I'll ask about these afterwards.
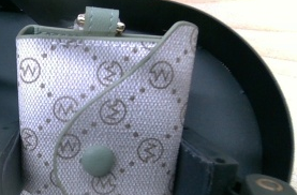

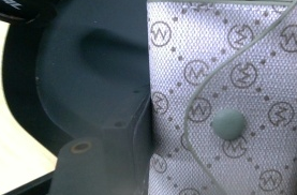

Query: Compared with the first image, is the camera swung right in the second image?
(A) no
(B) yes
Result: (A)
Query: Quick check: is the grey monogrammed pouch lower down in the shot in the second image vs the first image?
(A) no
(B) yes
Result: (A)
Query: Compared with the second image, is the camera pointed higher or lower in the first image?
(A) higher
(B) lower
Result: (A)
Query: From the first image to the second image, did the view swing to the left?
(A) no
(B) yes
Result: (B)
